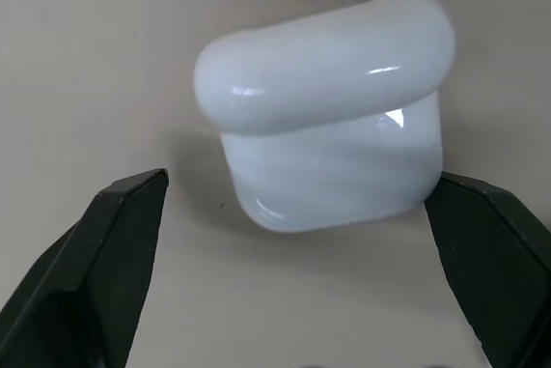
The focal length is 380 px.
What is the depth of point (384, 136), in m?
0.08
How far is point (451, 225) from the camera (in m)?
0.08
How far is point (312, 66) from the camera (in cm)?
7.3
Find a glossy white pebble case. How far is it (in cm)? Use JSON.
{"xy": [321, 103], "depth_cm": 7.6}
